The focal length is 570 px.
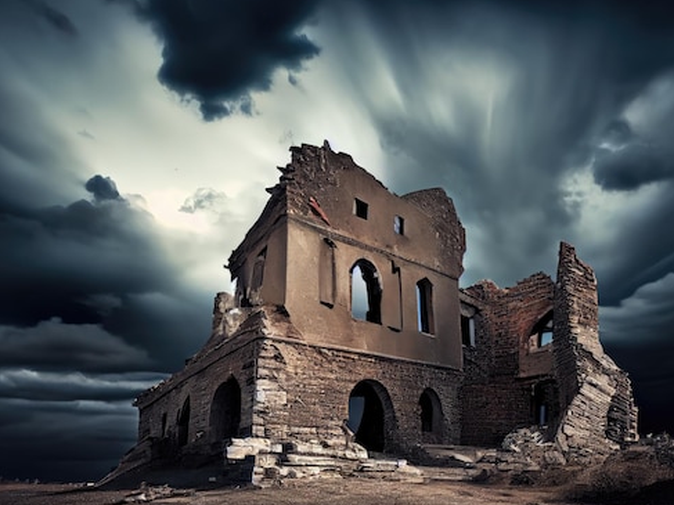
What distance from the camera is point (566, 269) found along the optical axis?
17.5 meters

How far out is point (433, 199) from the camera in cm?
2217

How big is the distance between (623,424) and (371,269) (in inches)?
348

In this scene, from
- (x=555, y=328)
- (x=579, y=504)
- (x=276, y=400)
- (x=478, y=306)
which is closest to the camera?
(x=579, y=504)

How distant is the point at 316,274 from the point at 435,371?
5859mm

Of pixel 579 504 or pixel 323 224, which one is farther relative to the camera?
pixel 323 224

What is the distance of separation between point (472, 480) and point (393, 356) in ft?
19.2

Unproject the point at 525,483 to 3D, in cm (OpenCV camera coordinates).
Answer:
(397, 488, 1179)

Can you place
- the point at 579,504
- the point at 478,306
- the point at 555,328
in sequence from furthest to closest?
1. the point at 478,306
2. the point at 555,328
3. the point at 579,504

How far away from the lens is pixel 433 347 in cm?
2000

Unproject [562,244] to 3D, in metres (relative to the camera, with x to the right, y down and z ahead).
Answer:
(7.21, -0.26, 17.87)

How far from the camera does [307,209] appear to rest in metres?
17.7

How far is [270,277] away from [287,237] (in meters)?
1.37

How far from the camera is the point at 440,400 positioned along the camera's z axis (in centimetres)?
1942

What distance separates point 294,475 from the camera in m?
11.5

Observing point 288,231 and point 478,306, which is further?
point 478,306

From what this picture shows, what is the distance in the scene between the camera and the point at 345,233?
1851cm

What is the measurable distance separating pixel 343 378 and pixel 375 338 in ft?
6.68

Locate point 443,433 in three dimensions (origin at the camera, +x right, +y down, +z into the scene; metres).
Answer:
(3.66, 6.22, 19.30)

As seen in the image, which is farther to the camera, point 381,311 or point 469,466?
point 381,311

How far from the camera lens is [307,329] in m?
16.4

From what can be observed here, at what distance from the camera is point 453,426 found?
19625 mm

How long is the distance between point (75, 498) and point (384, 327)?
9.98 meters
